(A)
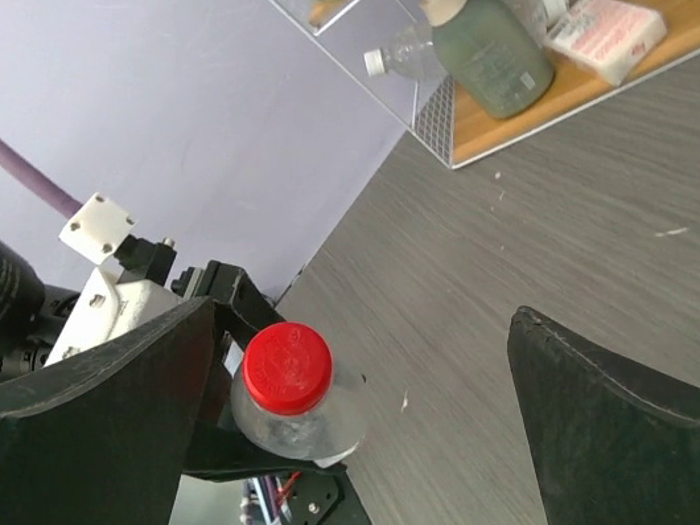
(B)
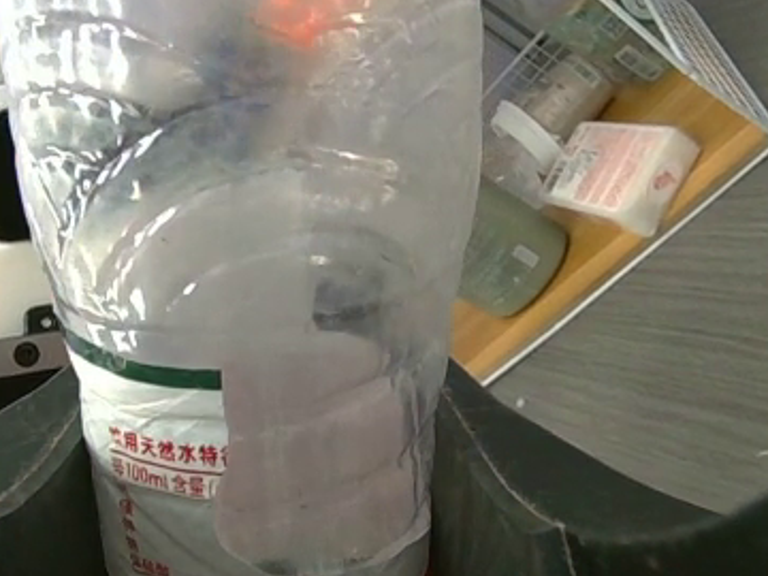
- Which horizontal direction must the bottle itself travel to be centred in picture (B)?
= right
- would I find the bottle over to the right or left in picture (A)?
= right
